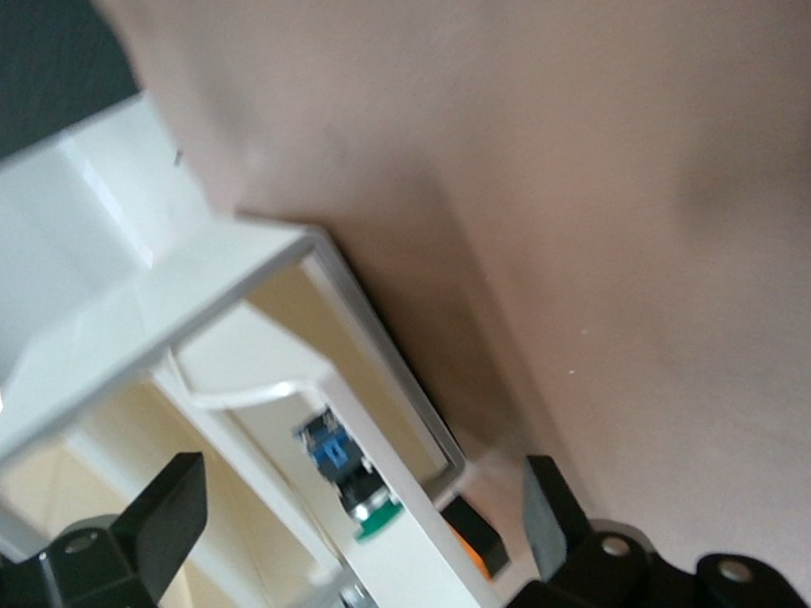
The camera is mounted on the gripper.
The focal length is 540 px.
<question>Find: distance between gripper tips and the drawer at x=227, y=401.</question>
<answer>5.2 inches</answer>
